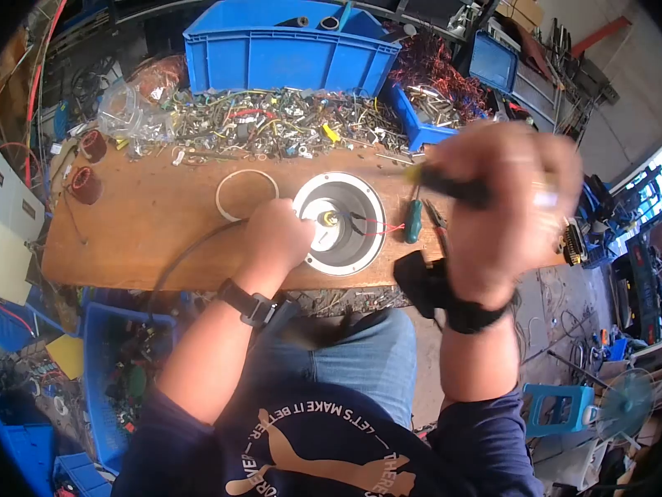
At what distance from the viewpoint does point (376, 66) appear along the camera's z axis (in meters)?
0.47

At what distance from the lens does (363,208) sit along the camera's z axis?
0.38 metres

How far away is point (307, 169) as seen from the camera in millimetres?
464

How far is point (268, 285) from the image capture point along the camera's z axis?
0.863 feet

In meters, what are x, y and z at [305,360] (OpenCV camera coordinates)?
(-0.055, 0.234, 0.494)

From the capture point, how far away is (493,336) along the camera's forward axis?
0.17m

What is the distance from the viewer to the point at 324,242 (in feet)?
1.35

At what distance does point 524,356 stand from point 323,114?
5.961 ft

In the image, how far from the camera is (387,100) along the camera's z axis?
0.55 m

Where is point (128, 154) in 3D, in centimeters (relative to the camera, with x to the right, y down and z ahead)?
(-41.5, -19.0, 36.8)

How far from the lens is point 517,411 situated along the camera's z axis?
17.7 centimetres

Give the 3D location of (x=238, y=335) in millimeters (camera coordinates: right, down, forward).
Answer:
(-102, 94, 253)

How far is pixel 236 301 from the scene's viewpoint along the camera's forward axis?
0.25 meters
